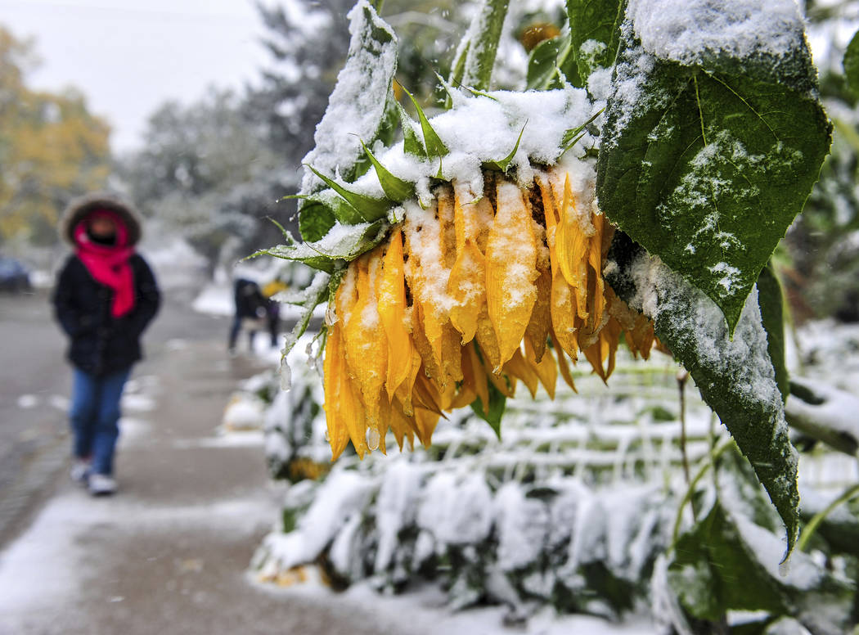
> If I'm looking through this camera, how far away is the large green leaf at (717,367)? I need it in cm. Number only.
48.4
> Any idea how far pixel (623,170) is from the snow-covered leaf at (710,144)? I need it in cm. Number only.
4.4
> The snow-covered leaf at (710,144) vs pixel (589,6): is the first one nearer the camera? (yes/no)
Yes
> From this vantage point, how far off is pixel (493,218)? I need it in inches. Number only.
22.1
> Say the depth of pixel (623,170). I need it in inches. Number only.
18.2
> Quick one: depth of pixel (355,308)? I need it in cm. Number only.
58.6
